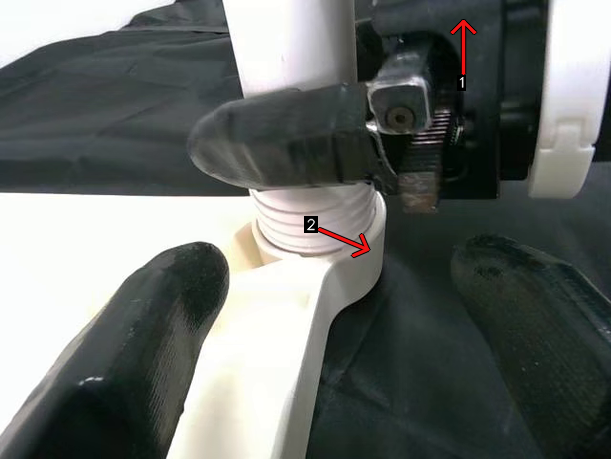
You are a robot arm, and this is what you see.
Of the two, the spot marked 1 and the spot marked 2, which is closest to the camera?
The spot marked 1 is closer.
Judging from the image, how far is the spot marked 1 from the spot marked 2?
The distance is about 102 millimeters.
